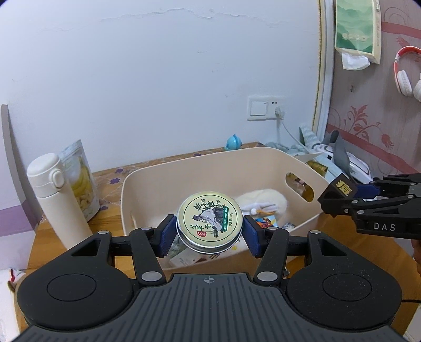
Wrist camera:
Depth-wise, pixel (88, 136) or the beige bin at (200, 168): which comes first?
the beige bin at (200, 168)

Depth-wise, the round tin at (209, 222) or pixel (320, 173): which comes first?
the round tin at (209, 222)

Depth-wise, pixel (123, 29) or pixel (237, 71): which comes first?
pixel (123, 29)

